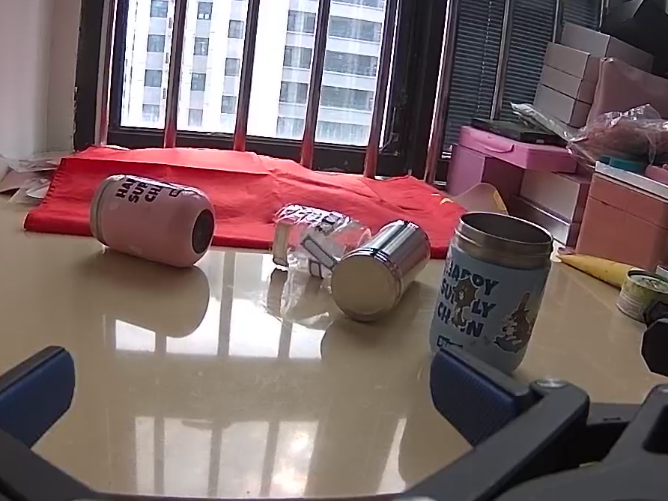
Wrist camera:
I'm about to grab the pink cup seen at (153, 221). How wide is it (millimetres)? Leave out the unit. 79
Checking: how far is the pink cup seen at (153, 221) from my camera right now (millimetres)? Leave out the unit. 545
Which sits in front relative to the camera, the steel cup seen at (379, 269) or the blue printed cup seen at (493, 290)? blue printed cup
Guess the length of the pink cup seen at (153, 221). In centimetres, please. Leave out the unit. 13.1
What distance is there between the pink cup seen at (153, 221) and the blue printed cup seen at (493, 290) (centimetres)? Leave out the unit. 32.4
